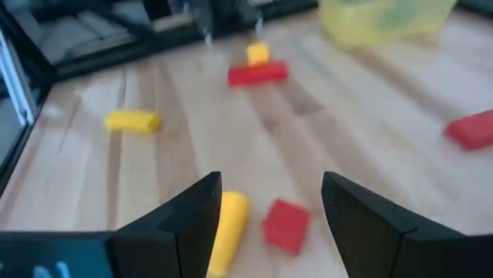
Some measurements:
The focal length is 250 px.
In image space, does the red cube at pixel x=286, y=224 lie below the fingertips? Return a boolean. True.
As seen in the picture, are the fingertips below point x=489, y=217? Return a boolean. False.
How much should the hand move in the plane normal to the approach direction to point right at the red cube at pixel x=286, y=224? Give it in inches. Right: 0.7 in, down: 2.7 in.
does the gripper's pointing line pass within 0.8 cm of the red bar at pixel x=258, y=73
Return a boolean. False
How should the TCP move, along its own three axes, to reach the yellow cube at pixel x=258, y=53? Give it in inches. Right: 0.1 in, up: 1.8 in, forward: 12.1 in.
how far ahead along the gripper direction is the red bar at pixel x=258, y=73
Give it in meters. 0.284 m.
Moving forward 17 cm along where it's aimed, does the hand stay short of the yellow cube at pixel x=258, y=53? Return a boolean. True
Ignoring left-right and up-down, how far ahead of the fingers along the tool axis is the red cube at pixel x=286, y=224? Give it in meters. 0.060 m.
